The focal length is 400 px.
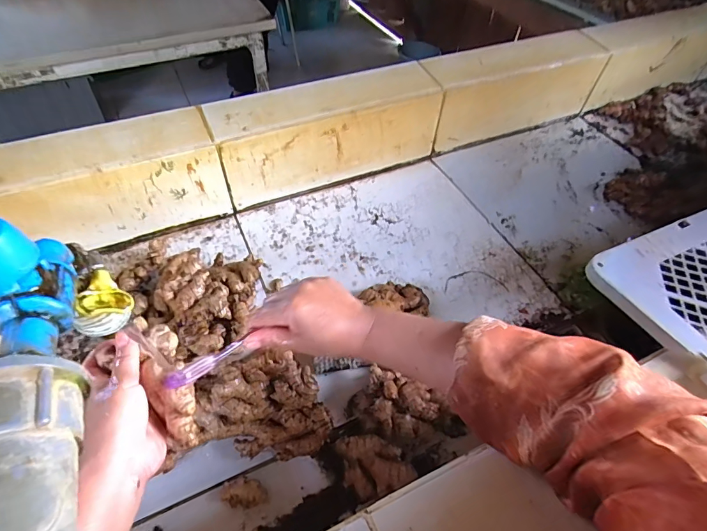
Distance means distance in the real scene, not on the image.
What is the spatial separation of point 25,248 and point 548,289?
0.629 meters

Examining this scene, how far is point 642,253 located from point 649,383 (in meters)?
0.247

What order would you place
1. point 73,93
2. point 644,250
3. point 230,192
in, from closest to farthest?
point 644,250, point 230,192, point 73,93

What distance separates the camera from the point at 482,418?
31.6 centimetres

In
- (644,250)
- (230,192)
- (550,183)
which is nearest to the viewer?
(644,250)

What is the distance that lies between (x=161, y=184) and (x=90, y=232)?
5.15 inches

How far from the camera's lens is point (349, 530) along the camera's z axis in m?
0.288

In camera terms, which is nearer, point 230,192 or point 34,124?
point 230,192

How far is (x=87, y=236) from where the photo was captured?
0.587 meters

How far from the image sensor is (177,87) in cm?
242.4

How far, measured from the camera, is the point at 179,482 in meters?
0.426

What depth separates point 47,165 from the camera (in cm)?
52.4

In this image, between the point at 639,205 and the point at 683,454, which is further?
the point at 639,205

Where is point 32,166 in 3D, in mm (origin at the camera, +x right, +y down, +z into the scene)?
(-431, -133, 521)

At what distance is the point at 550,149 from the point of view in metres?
0.836

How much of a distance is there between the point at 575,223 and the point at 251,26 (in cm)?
119.5

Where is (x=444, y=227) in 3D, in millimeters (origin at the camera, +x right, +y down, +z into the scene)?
(156, -65, 681)

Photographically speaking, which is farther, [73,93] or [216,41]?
[73,93]

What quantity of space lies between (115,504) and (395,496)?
0.200m

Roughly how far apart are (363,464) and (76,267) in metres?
0.359

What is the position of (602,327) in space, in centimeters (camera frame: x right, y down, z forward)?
(36.7, 9.2, 59.2)

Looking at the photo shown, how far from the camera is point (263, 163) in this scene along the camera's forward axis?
63.8 cm

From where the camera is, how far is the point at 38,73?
1149 mm
